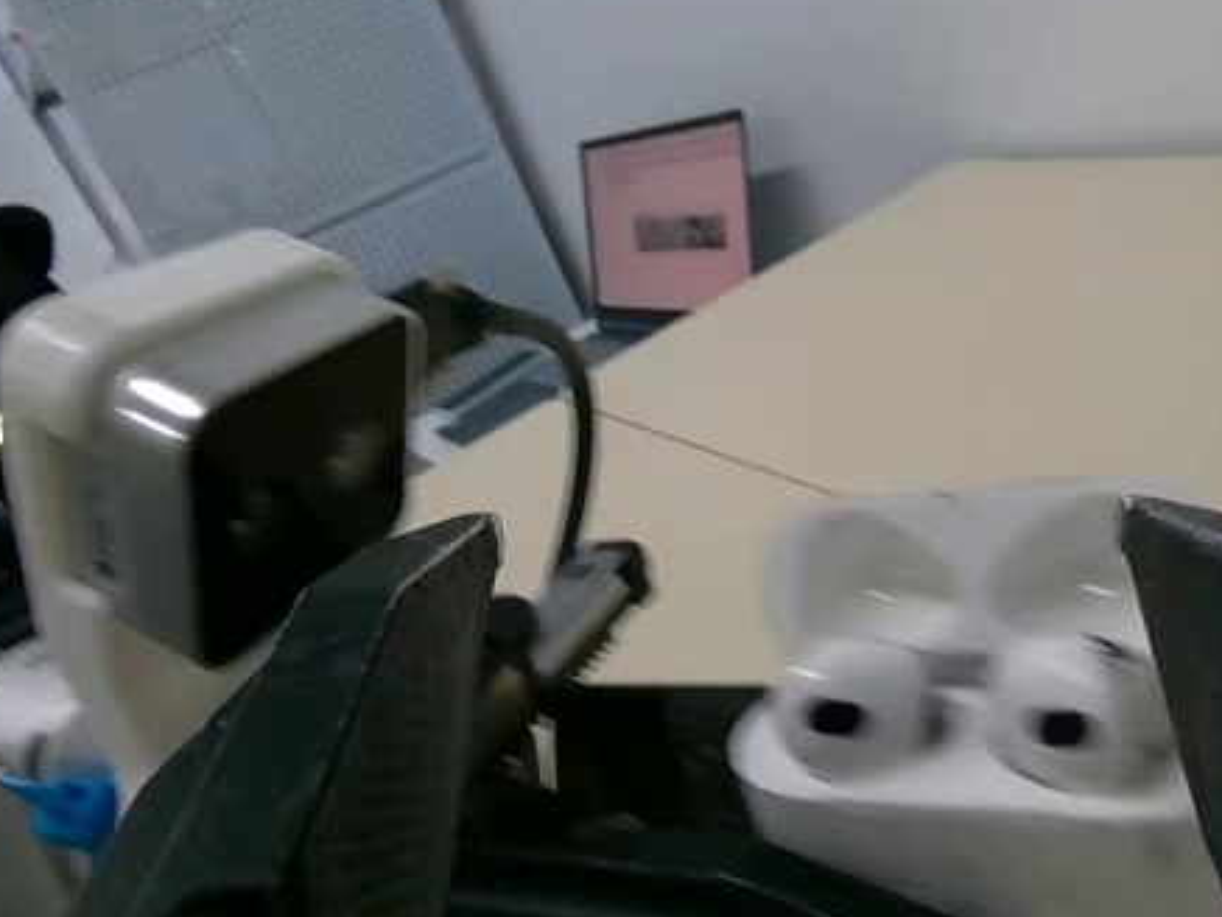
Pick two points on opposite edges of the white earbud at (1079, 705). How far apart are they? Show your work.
Actual size ≈ 1.4 cm
Endpoints: (1079, 636), (1079, 789)
Apparent size = 789 − 636 = 153 px
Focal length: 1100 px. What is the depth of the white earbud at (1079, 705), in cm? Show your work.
Distance from the camera = focal length × actual size ÷ apparent size = 1100 × 1.4 ÷ 153 = 10.1 cm
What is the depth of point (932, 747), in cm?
11.1
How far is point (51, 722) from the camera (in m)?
0.176
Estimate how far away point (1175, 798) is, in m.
0.097
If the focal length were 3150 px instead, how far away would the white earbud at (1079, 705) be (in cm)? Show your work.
Distance from the camera = focal length × actual size ÷ apparent size = 3150 × 1.4 ÷ 153 = 28.8 cm
